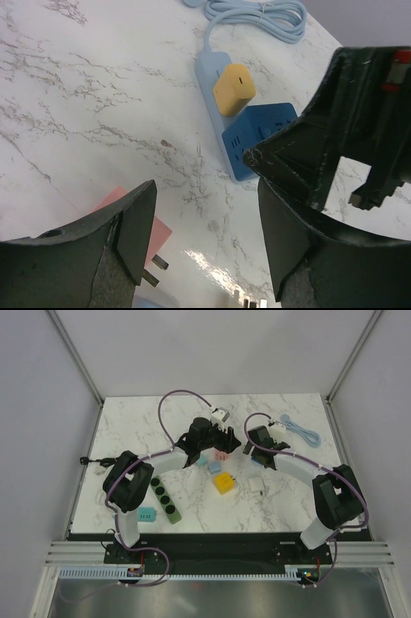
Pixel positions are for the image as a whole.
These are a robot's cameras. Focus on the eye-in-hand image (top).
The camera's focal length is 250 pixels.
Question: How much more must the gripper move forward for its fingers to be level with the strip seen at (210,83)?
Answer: Approx. 7.5 in

